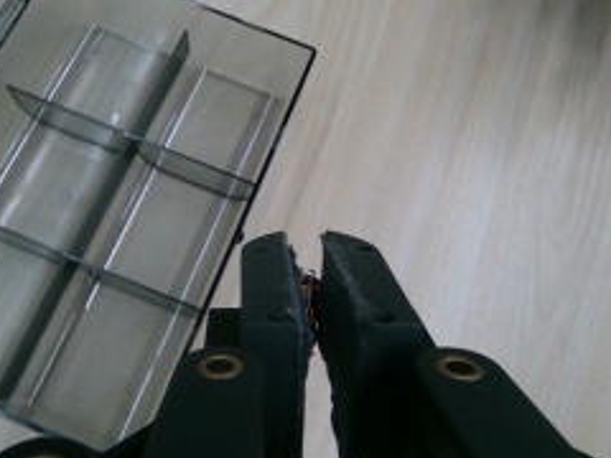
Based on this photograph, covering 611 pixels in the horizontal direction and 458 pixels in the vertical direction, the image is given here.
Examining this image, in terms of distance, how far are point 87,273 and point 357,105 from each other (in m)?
0.157

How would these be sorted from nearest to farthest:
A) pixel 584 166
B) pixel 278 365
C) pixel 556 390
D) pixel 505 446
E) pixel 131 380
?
pixel 505 446 < pixel 278 365 < pixel 131 380 < pixel 556 390 < pixel 584 166

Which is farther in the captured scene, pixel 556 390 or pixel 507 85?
pixel 507 85

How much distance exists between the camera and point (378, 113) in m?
0.291

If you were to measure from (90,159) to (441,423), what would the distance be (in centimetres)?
22.8

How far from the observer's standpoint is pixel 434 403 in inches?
2.65

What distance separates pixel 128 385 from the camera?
225 millimetres

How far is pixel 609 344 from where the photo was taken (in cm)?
27.1

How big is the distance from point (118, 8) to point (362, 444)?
0.806 feet

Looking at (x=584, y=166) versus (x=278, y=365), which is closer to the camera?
(x=278, y=365)

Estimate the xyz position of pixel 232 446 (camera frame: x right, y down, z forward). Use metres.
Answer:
(-0.008, 0.023, 0.058)

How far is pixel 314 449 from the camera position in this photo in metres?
0.231

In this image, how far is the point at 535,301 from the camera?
272mm

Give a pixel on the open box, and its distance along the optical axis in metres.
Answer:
(62, 207), 0.244 metres

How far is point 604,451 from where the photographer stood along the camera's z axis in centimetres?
25.4

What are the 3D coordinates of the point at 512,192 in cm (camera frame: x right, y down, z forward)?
(10.4, -1.8, 28.9)

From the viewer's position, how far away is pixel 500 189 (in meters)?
0.288

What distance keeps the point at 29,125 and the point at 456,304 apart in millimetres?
218
